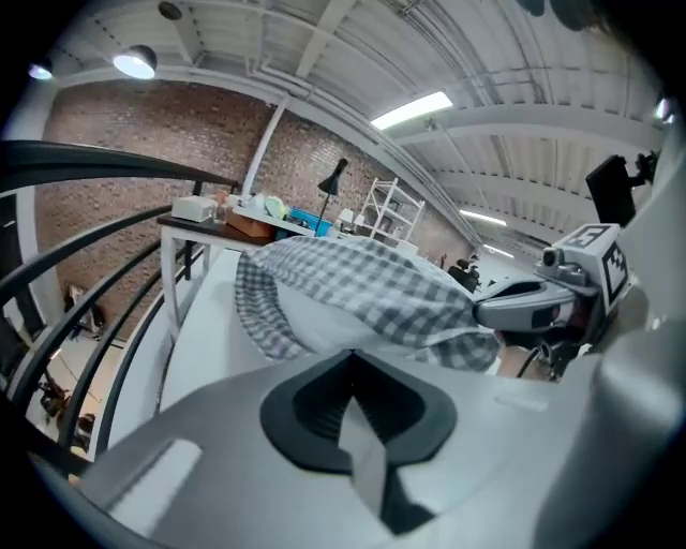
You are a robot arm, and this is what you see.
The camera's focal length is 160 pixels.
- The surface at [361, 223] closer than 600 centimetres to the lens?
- Yes
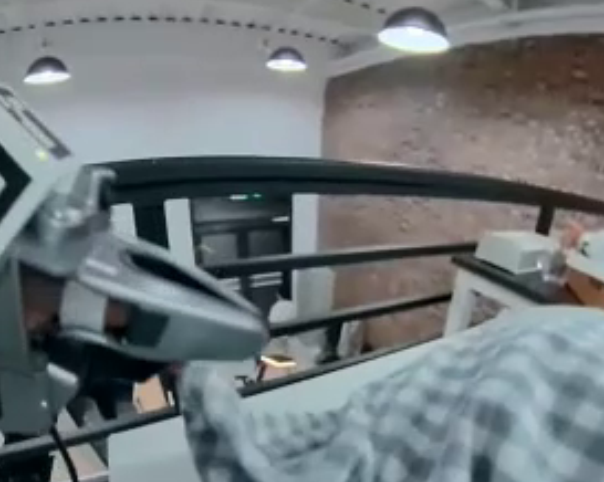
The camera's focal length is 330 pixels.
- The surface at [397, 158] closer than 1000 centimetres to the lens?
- Yes
